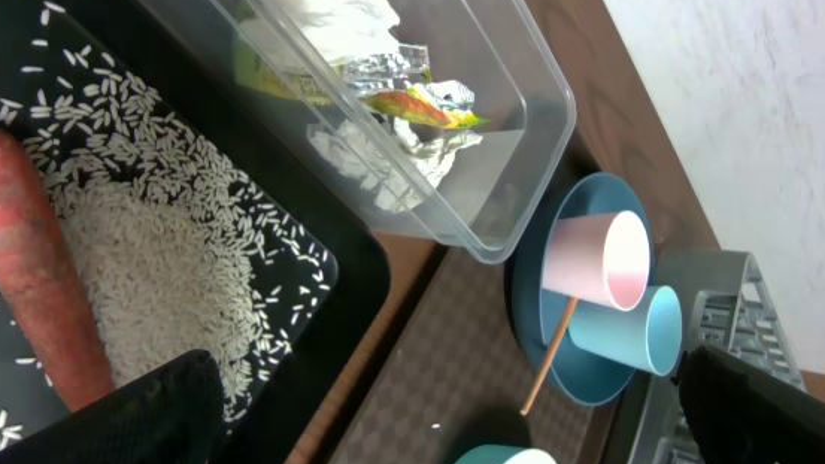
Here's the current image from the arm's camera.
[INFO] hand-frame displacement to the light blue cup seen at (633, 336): right: 6.0 inches, down: 7.9 inches, forward: 9.4 inches
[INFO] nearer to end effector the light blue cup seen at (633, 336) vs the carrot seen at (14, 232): the carrot
